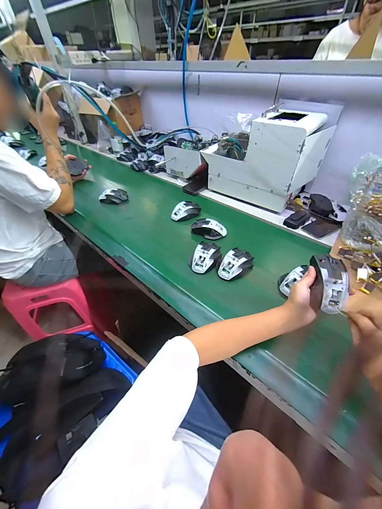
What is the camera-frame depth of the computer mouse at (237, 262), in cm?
55.2
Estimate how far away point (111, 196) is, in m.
0.827
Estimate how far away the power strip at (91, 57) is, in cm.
122.4
